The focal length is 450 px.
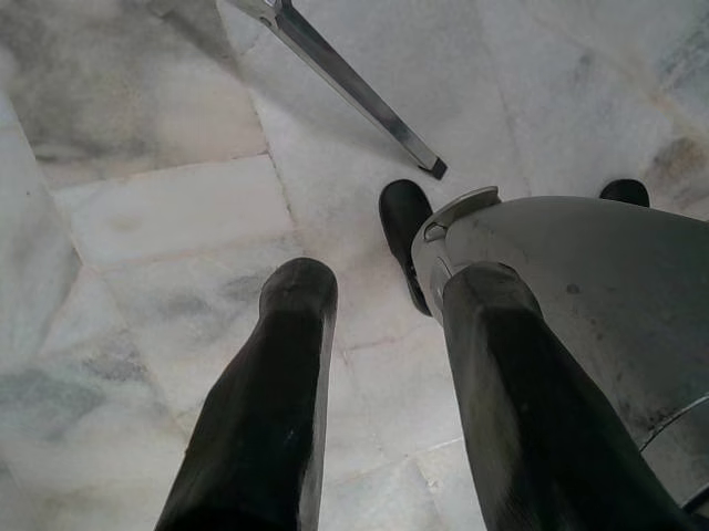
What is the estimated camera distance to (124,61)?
0.533 meters

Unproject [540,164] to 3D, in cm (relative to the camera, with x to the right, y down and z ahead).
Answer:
(23.2, -13.5, 56.5)

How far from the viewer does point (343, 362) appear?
606mm

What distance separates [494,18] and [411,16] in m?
0.101

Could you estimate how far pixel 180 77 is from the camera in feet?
1.763

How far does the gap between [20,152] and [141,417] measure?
0.382m

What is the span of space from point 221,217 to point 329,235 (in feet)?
0.464

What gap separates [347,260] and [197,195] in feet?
0.684

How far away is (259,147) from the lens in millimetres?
554

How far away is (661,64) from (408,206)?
360mm

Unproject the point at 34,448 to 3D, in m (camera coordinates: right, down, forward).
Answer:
(-0.455, 0.251, 0.619)

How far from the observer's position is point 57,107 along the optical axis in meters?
0.542

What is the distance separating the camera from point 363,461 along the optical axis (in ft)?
2.072

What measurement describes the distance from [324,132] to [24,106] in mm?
372

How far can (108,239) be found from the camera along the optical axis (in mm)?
572

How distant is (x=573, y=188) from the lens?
0.570 meters

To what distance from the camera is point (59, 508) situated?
0.633 m

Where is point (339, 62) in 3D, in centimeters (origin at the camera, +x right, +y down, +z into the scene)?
(-1.4, -16.0, 34.0)
